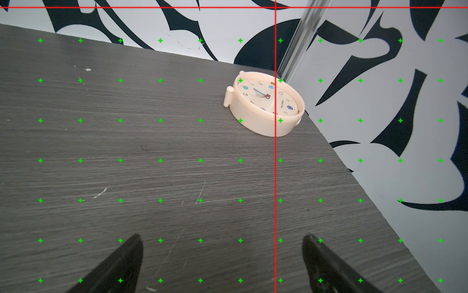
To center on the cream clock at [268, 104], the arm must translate right.
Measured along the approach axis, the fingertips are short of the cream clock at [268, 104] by 18.8 centimetres.
